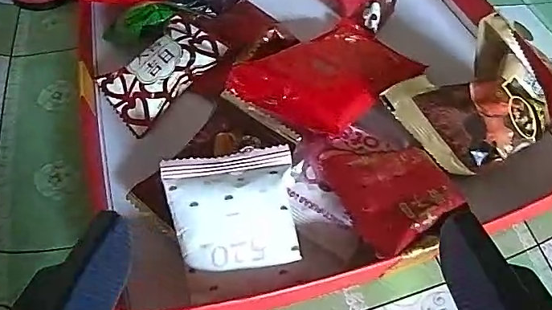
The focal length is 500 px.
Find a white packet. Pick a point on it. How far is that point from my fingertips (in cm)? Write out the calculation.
Where the fingertips would meet: at (289, 222), depth ≈ 12.9 cm
White packet: at (231, 213), depth ≈ 18.7 cm
Forward = object depth - fingertip depth = 18.7 - 12.9 = 5.8 cm
Right of the fingertips ≈ -2.2 cm
Down from the fingertips ≈ 1.3 cm
Total distance = sqrt(forward^2 + right^2 + down^2) = sqrt(5.8^2 + (-2.2)^2 + 1.3^2) = 6.3 cm
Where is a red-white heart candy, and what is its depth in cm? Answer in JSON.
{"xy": [163, 72], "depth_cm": 24.5}
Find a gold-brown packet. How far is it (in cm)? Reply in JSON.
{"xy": [500, 104], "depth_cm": 22.2}
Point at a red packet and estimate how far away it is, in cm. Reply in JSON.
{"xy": [324, 80], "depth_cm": 23.8}
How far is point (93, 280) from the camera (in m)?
0.089
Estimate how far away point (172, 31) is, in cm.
25.8
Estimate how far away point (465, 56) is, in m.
0.314
